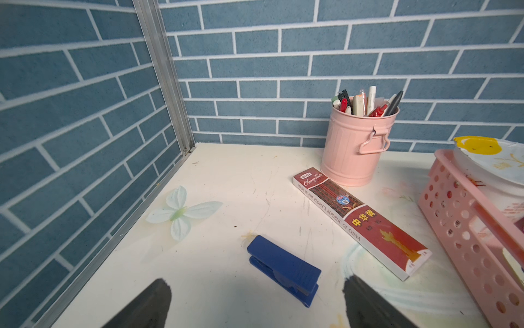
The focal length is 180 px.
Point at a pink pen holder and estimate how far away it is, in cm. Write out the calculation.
Pixel: (357, 140)
Endpoints: (350, 186), (364, 116)
Apparent size = √((364 - 350)² + (186 - 116)²) = 71 px
Physical size ≈ 11.1 cm
Distance = focal length × physical size / apparent size = 180 × 11.1 / 71 = 28.1 cm
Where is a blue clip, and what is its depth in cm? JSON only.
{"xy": [292, 272], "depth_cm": 18.8}
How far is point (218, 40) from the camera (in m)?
0.38
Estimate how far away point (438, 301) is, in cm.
18.7
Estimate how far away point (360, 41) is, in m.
0.33
